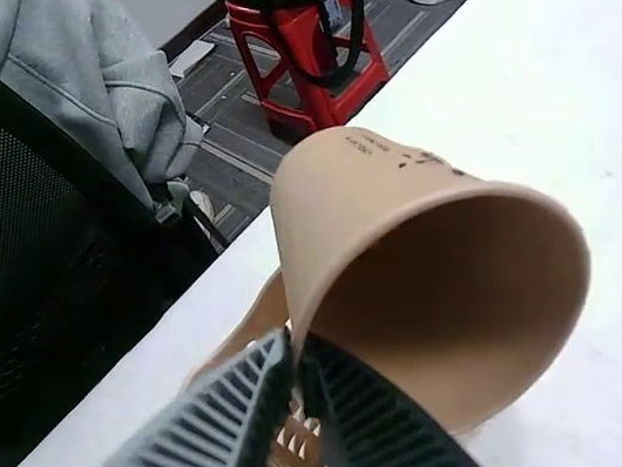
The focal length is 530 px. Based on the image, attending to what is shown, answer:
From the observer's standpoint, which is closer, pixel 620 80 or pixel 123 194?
pixel 620 80

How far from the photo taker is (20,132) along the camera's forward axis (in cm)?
50.7

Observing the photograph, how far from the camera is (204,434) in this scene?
9.4 cm

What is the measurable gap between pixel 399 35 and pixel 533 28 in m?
1.43

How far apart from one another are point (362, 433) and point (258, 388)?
0.02 m

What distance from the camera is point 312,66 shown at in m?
1.41

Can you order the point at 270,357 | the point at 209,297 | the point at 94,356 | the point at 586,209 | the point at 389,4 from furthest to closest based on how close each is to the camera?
the point at 389,4 > the point at 94,356 > the point at 209,297 > the point at 586,209 > the point at 270,357

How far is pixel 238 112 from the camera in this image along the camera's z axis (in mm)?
1833

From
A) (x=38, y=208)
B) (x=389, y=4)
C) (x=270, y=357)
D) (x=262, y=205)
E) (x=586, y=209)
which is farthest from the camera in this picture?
(x=389, y=4)

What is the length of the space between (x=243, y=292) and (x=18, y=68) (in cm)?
34.9

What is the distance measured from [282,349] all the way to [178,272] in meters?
0.71

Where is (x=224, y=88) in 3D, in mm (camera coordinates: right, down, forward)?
(-312, -524, 1947)

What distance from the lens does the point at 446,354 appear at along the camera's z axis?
0.18 meters

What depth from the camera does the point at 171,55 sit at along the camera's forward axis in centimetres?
225.2

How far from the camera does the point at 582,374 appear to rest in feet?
1.03

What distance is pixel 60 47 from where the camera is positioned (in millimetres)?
587

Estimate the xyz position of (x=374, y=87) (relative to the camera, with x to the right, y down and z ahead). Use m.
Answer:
(0.191, -0.435, 1.593)

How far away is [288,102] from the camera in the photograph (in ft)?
5.46

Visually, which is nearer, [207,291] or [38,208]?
[207,291]

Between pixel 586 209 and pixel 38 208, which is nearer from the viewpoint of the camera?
pixel 586 209

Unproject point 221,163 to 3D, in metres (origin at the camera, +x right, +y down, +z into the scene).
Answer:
(-0.285, -0.221, 1.700)

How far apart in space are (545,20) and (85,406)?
533 mm

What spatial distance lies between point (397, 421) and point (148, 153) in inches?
26.04
